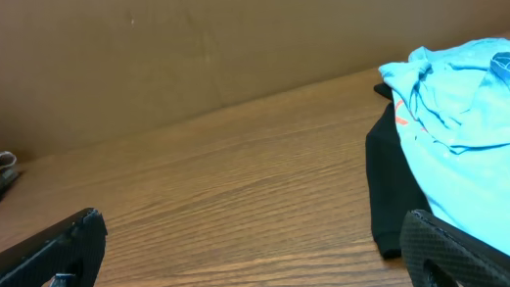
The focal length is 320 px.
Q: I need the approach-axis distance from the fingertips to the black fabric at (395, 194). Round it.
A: 18 cm.
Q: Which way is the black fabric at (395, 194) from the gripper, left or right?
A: Right.
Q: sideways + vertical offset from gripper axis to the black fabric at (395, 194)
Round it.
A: 14 cm right / 13 cm down.
